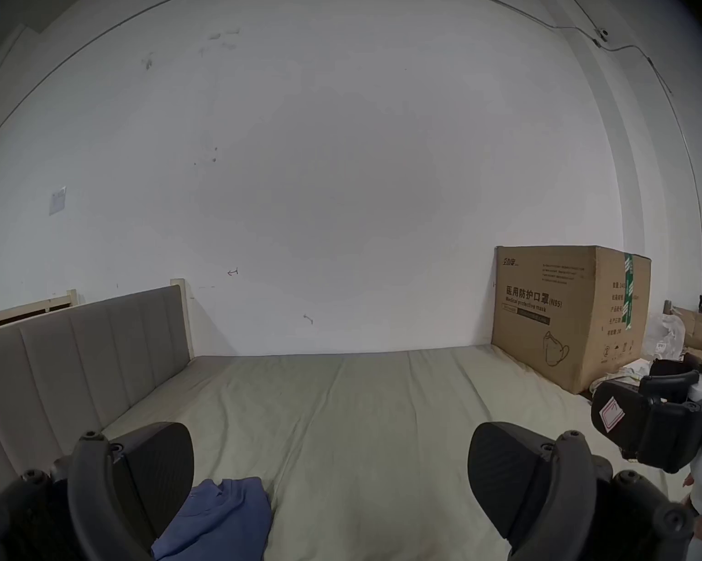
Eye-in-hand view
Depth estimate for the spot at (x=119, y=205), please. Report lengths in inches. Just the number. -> 37.9
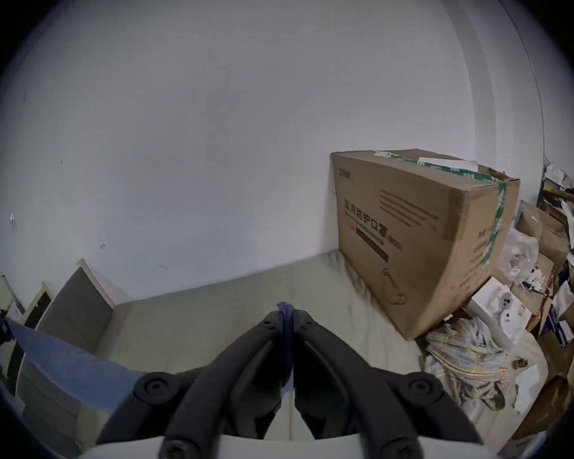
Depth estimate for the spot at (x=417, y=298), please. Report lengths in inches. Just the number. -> 15.7
